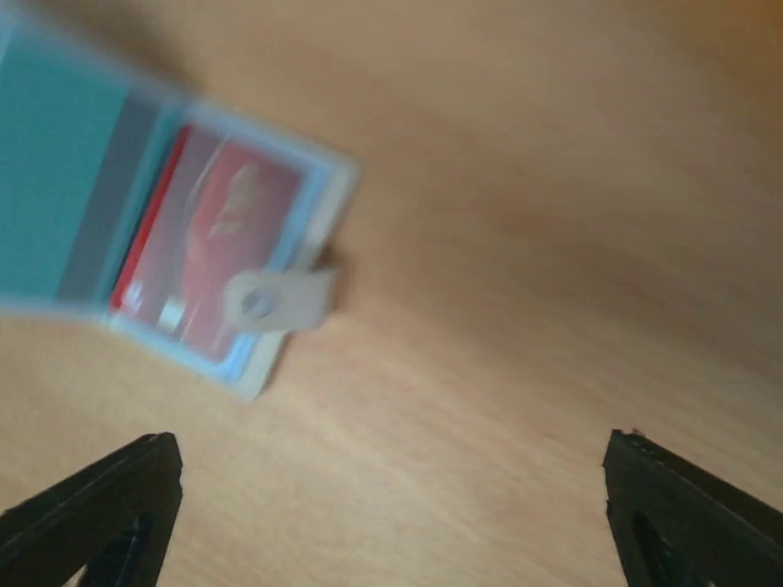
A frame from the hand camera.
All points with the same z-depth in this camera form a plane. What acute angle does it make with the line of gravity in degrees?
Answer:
85
